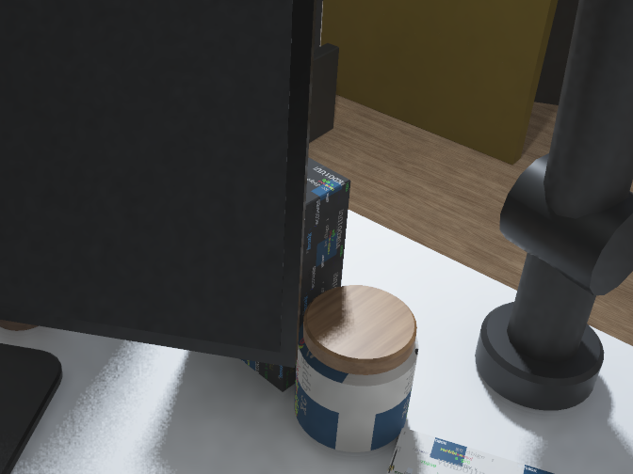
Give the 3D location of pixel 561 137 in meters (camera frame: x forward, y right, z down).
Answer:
(0.527, 0.154, -0.062)

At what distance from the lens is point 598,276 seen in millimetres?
554

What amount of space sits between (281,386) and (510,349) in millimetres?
177

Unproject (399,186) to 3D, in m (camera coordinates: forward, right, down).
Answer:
(2.508, 0.251, -0.152)

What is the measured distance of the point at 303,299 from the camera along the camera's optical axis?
23.45 inches

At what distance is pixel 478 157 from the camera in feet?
8.742

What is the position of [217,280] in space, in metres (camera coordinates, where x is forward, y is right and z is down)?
(0.451, -0.054, 0.024)

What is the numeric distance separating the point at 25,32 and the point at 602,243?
14.42 inches

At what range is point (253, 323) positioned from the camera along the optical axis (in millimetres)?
465

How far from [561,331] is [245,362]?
0.242 m

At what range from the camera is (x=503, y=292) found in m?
0.745

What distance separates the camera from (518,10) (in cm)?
237.9

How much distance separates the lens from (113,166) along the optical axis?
416mm

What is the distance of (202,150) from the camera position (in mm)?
401

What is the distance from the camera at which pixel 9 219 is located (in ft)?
1.475

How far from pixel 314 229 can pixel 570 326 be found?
0.667ft
